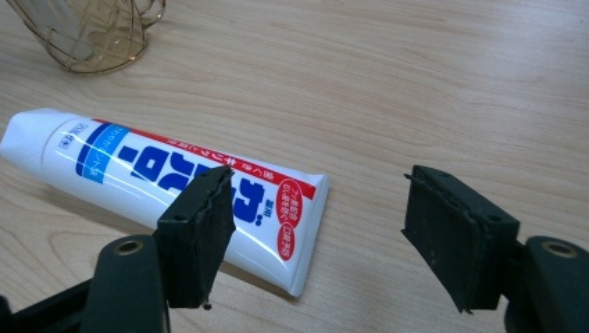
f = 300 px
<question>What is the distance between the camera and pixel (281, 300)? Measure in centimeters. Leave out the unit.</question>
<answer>13.0</answer>
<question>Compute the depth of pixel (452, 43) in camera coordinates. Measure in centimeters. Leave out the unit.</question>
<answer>24.1</answer>
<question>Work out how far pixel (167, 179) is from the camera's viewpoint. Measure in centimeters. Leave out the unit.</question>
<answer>13.5</answer>
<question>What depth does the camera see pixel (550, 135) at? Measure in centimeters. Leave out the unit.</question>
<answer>18.2</answer>
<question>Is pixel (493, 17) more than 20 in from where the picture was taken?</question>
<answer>No</answer>
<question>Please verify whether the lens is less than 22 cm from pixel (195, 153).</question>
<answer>Yes</answer>
